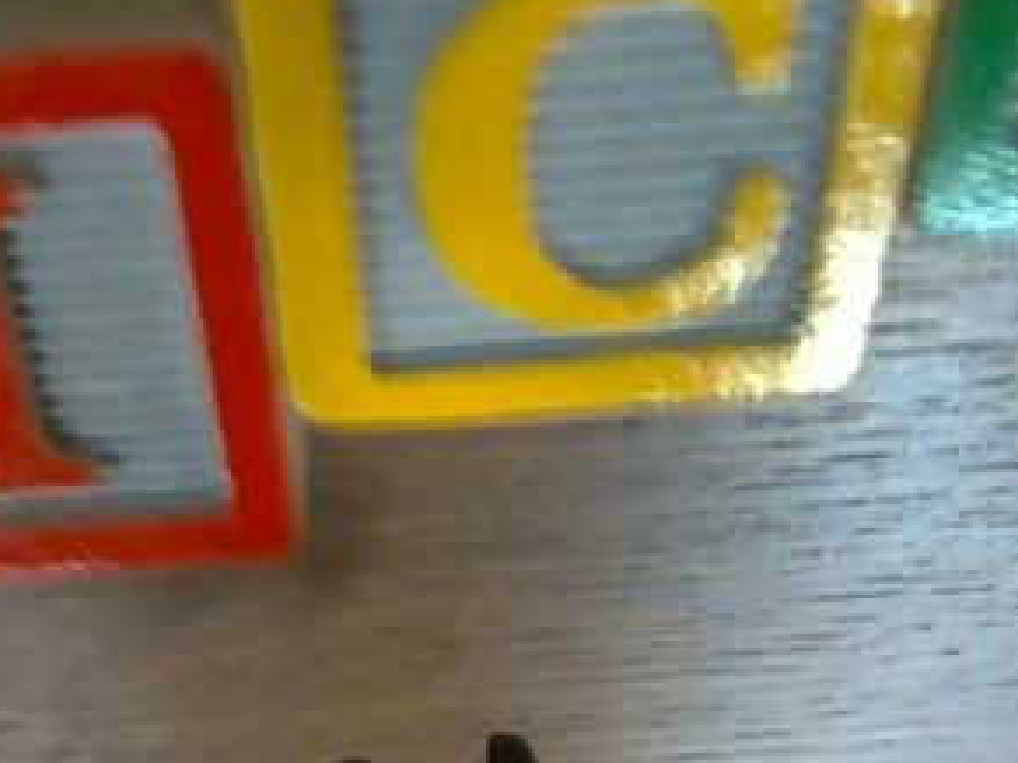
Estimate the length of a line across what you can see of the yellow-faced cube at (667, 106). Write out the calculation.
Physical span ≈ 3.0 cm
Edges: (253, 106), (918, 106)
Span in pixels = 918 - 253 = 665 px
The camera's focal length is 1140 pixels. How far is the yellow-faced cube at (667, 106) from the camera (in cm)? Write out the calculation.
Distance from the camera = focal length × physical span / span in pixels = 1140 × 3.0 / 665 = 5.1 cm
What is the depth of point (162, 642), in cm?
11.1
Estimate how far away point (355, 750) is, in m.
0.12
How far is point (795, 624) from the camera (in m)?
0.11
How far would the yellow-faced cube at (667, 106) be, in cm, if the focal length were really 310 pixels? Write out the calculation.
Distance from the camera = focal length × physical span / span in pixels = 310 × 3.0 / 665 = 1.4 cm
